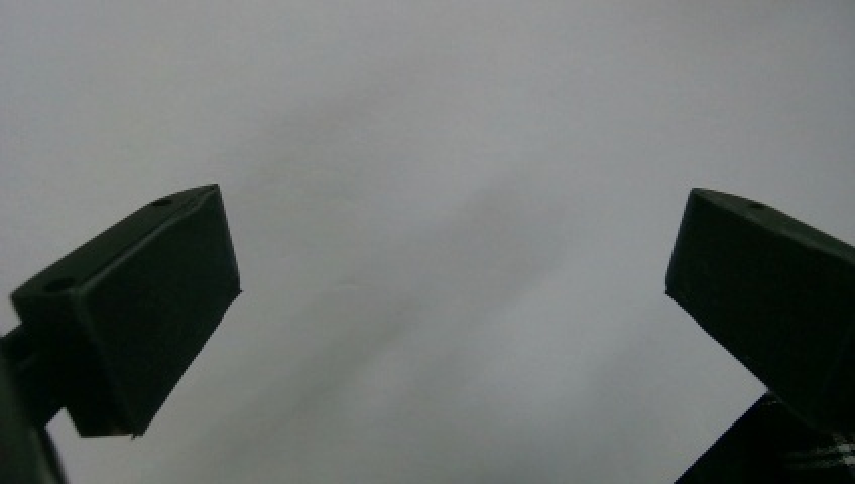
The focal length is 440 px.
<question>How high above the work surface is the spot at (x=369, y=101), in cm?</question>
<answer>0.0</answer>
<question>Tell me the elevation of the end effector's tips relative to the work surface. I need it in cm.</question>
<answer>5.9</answer>
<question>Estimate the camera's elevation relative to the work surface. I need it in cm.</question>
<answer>15.8</answer>
